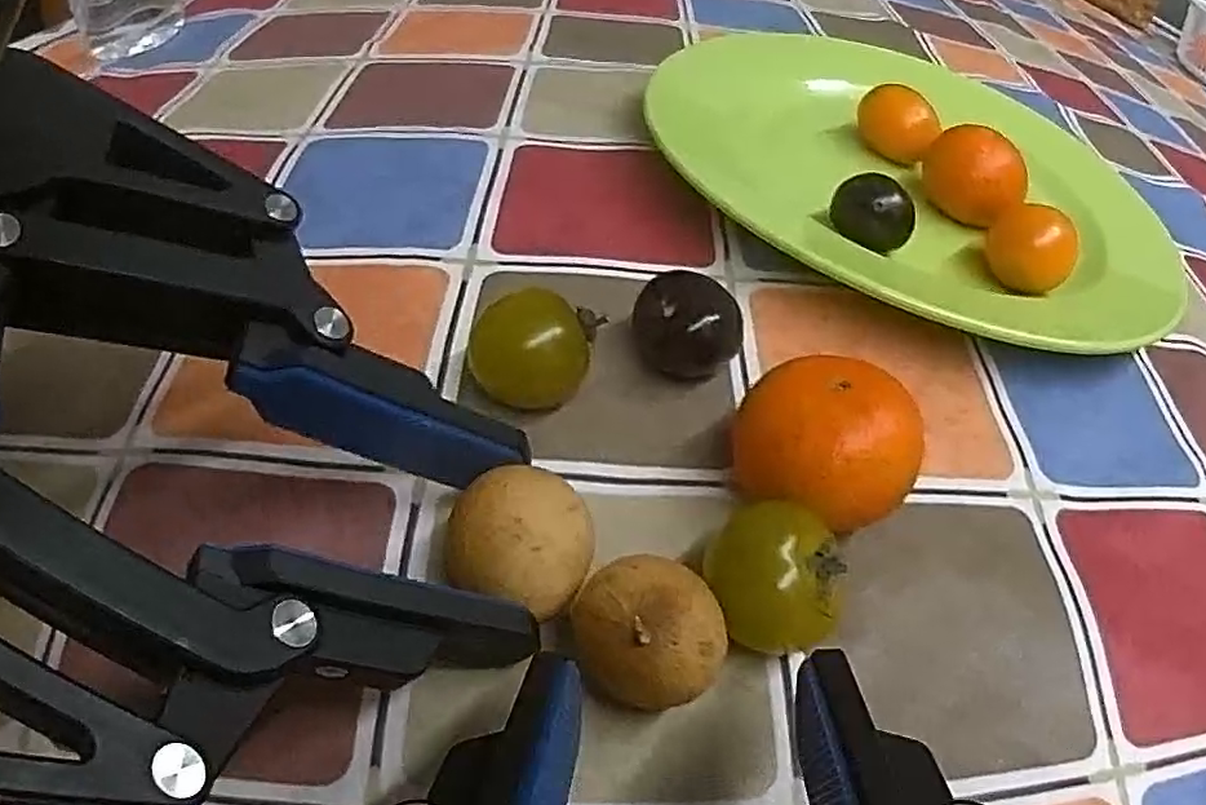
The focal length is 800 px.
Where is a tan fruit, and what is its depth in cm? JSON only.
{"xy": [650, 626], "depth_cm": 12.6}
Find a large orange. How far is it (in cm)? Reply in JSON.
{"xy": [829, 433], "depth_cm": 15.3}
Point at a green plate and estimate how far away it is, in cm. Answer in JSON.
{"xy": [750, 118], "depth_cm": 28.7}
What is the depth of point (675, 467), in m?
0.179
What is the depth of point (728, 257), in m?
0.235
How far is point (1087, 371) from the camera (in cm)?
23.5
